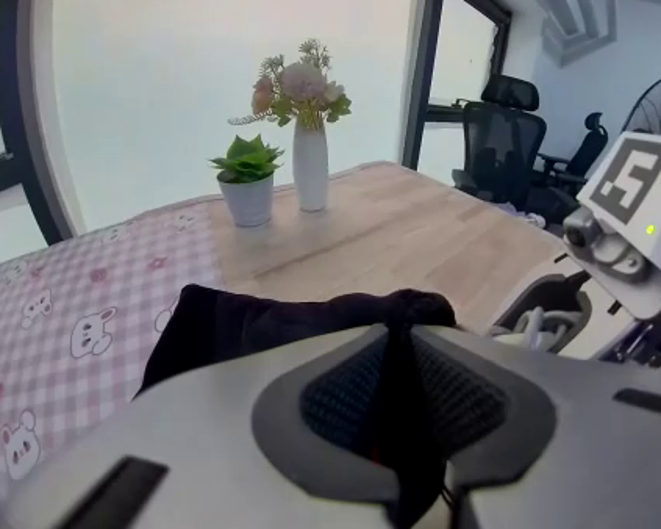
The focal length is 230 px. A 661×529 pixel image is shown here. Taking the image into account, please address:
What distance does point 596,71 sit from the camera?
2.655ft

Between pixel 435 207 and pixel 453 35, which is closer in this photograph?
pixel 435 207

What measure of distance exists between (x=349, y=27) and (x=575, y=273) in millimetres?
1204

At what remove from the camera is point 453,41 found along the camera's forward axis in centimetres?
87.9

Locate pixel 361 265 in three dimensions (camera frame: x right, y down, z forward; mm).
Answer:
(50, 2, 387)

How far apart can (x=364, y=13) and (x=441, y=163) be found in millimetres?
1117

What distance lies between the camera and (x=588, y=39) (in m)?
0.69

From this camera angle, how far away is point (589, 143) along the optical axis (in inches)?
41.55

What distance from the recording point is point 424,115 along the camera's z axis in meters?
1.06

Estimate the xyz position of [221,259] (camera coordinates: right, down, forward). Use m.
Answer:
(-0.185, -0.005, 0.408)

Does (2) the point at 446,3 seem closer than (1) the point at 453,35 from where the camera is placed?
Yes

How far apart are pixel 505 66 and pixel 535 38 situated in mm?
330

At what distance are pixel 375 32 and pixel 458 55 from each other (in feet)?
2.20

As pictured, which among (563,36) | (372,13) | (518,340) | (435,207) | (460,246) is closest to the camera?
(518,340)

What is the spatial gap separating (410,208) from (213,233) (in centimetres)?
42.6

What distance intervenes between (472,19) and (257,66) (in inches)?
55.70

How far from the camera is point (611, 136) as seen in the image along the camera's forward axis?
991mm

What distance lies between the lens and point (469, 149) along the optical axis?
3.362 ft

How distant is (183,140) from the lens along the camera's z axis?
778 mm

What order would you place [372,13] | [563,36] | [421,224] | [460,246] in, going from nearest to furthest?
[460,246], [421,224], [372,13], [563,36]

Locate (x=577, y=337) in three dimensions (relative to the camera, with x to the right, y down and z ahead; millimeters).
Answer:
(134, 52, 90)

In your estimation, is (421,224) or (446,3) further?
(446,3)

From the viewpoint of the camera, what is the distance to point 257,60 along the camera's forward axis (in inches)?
27.49
